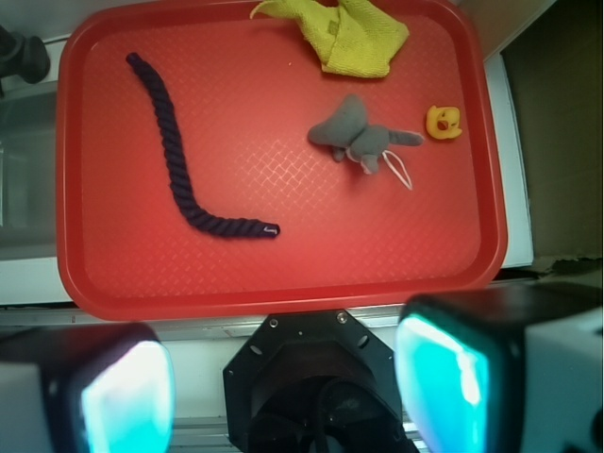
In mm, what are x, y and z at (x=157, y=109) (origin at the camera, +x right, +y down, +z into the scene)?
(-124, -117, 292)

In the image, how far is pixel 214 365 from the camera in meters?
0.285

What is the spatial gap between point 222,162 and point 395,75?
7.52 inches

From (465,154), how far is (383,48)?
0.419ft

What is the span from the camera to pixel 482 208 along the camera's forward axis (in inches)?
11.26

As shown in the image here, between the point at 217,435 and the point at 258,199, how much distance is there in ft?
0.731

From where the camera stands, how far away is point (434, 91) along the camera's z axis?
299 mm

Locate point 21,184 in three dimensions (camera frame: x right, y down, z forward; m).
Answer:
(-0.271, -0.047, 0.296)

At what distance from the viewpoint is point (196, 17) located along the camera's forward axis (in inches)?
11.82

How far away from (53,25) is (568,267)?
0.571m

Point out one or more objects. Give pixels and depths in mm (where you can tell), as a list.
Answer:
- yellow duck [444,123]: 279 mm
- yellow cloth rag [358,43]: 283 mm
- grey plush mouse [363,137]: 258 mm
- red tray [284,282]: 286 mm
- dark blue rope [179,159]

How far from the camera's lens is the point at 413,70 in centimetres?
30.0

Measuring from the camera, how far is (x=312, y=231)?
290 mm

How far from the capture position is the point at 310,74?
300 mm

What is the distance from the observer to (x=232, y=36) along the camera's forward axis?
303mm
